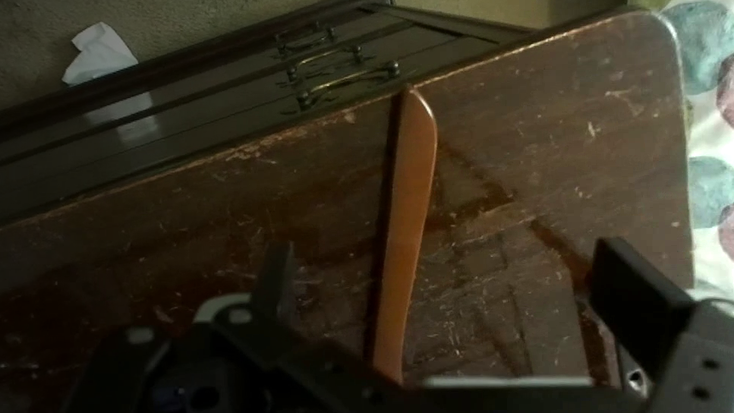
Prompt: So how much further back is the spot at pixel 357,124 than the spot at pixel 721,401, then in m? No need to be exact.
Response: 0.20 m

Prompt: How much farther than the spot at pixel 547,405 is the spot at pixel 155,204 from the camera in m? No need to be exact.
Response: 0.19 m

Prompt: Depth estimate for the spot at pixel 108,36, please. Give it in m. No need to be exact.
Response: 0.94 m

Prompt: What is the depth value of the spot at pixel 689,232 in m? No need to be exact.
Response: 0.36 m

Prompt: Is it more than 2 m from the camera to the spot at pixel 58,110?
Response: Nope

